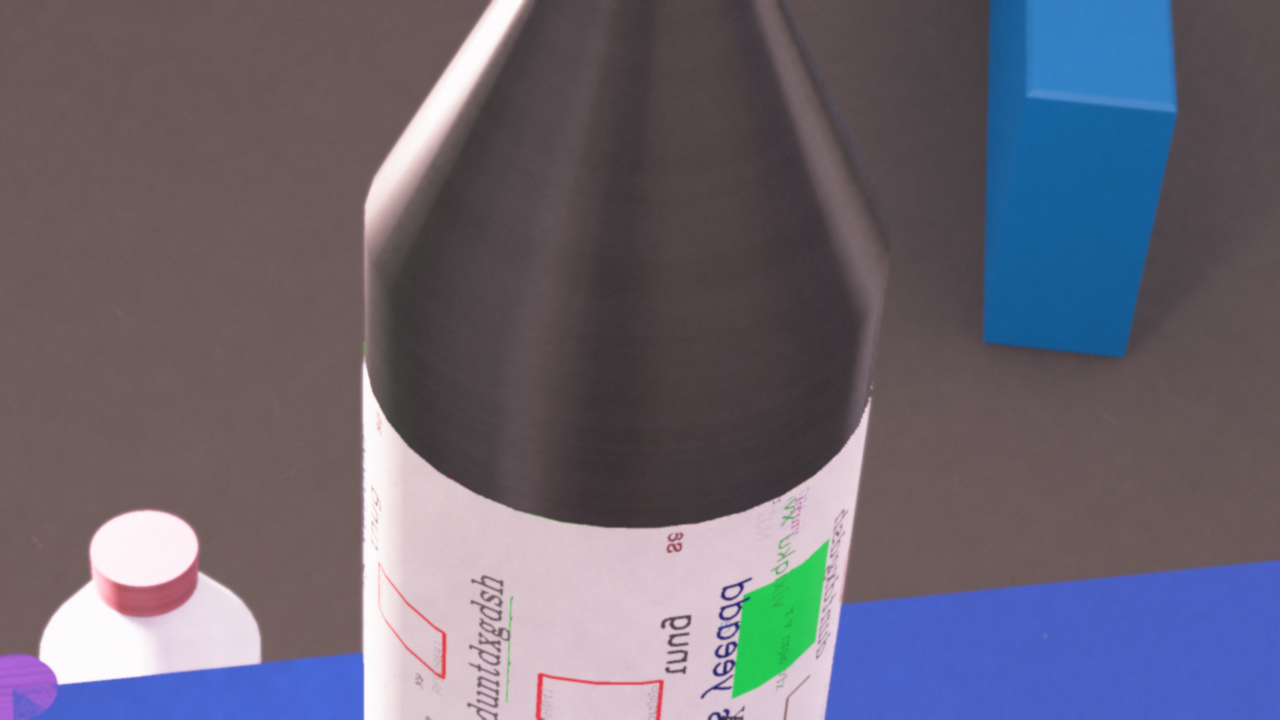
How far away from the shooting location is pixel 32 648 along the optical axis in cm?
189.3

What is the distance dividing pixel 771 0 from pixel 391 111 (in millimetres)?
1975

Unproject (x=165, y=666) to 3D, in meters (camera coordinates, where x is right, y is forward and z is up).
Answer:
(-0.136, 0.875, -0.088)

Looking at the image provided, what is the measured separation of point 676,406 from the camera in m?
0.374

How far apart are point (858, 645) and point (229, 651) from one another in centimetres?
37.0

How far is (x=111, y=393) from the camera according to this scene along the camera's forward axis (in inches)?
81.60

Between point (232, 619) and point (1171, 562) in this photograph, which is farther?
point (1171, 562)

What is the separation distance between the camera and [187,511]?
199.1cm

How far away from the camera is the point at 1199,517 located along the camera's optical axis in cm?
204.3

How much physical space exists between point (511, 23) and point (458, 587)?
0.258 ft

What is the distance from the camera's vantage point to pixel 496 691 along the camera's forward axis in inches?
16.21

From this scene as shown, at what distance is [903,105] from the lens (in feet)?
7.790

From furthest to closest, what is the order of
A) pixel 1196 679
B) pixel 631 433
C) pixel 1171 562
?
pixel 1171 562, pixel 1196 679, pixel 631 433

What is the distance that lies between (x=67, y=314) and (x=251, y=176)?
0.656 feet

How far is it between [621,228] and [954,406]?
1760 millimetres

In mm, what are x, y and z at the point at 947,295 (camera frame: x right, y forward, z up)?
(222, 2203, 47)

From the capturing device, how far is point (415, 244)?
38.1cm

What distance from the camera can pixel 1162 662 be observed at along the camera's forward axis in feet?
1.828

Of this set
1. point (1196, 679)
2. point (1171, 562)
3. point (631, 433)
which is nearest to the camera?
point (631, 433)

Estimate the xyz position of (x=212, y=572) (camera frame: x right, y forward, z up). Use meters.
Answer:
(-0.274, 1.951, -0.136)

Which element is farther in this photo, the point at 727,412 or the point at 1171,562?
the point at 1171,562

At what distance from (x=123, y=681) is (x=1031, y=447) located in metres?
1.588

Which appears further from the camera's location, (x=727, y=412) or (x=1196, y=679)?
(x=1196, y=679)
